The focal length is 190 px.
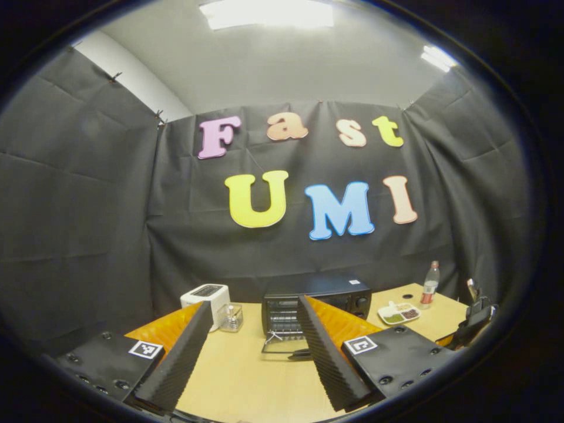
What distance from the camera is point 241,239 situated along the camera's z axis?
972 mm

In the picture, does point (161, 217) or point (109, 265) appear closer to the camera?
point (109, 265)

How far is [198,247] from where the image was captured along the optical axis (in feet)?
3.123

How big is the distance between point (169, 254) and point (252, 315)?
631mm

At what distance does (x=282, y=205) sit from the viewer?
3.306ft

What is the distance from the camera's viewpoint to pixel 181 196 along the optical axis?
1017mm

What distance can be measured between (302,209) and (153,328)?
3.147 ft

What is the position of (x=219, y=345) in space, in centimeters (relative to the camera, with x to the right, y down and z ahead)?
(-19.1, 53.9, 47.3)

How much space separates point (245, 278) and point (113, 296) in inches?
28.60

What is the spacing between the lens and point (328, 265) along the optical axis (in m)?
0.946

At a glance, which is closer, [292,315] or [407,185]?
[292,315]

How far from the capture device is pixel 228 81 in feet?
5.736

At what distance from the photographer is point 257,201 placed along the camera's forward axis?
1.025 meters

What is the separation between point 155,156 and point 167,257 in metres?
0.807

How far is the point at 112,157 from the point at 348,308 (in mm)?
1376

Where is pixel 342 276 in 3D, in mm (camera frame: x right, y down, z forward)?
(259, 299, 712)

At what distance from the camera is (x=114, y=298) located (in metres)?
0.540

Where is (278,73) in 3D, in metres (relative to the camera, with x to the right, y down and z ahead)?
(0.058, -1.869, 1.681)

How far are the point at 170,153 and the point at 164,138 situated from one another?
186 mm

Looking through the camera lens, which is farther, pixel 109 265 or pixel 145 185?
pixel 145 185

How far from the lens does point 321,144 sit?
110.3cm
